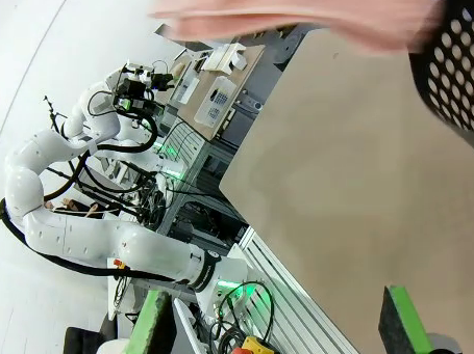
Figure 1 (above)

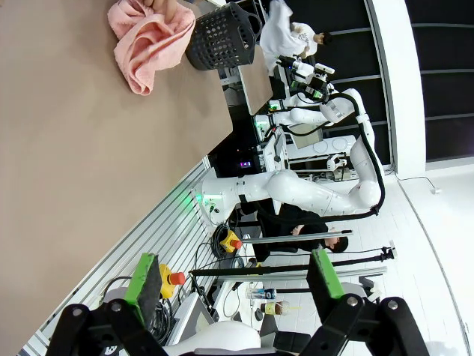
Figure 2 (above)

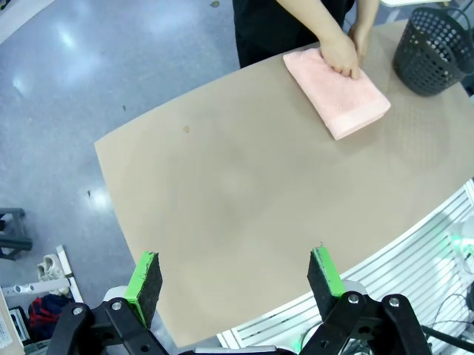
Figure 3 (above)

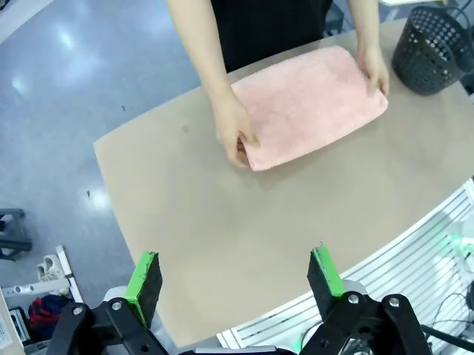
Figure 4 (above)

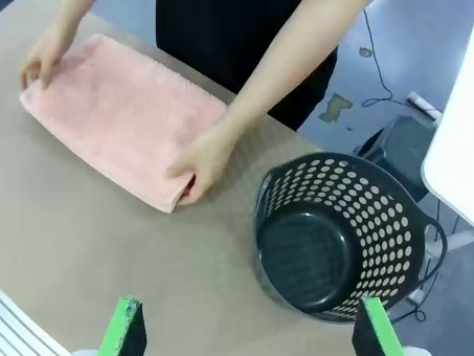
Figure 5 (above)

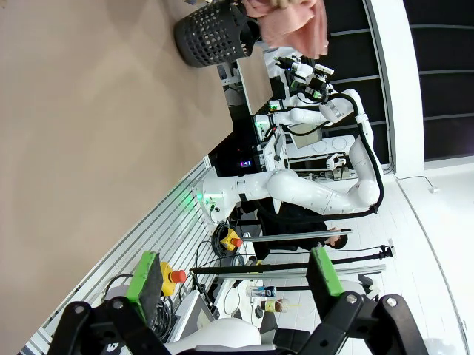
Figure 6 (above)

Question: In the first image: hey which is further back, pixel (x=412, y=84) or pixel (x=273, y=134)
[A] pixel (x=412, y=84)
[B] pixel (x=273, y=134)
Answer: [B]

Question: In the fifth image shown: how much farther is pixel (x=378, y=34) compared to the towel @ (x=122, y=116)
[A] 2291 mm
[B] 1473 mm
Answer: [B]

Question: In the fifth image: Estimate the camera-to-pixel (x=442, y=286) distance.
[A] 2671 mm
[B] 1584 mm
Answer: [B]

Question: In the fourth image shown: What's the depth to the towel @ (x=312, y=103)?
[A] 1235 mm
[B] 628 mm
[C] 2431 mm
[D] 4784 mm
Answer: [B]

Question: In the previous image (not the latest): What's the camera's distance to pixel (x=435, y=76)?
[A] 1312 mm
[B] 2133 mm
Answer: [B]

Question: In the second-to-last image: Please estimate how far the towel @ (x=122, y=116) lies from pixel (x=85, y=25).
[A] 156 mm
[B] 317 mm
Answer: [B]

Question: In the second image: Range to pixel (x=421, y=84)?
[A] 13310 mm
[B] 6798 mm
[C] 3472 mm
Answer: [C]

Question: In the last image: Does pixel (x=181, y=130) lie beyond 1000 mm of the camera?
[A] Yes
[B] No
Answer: [B]

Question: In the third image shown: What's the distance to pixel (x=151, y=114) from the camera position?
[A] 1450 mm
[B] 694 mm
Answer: [B]

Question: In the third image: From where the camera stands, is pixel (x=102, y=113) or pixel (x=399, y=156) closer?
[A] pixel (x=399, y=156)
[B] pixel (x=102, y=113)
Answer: [A]

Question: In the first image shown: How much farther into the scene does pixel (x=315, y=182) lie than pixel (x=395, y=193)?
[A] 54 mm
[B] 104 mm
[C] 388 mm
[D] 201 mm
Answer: [D]

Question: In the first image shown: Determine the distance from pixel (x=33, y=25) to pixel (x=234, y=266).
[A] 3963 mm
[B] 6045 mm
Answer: [A]

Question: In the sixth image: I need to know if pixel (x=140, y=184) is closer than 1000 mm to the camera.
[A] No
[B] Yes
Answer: [B]

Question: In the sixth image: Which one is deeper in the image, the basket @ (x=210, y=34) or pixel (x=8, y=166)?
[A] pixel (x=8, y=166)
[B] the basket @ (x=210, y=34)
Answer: [B]

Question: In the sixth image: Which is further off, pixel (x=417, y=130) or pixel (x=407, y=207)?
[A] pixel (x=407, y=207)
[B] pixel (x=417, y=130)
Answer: [B]

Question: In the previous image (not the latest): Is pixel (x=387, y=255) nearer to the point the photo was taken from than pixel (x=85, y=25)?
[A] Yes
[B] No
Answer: [A]

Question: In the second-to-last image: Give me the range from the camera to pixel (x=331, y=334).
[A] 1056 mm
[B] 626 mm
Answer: [B]

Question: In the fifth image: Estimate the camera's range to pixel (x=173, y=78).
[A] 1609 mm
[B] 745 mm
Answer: [B]

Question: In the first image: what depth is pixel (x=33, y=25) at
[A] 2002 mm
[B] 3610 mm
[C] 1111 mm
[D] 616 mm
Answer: [B]

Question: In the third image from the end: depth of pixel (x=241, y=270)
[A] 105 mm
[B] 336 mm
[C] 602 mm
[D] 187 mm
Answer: [C]

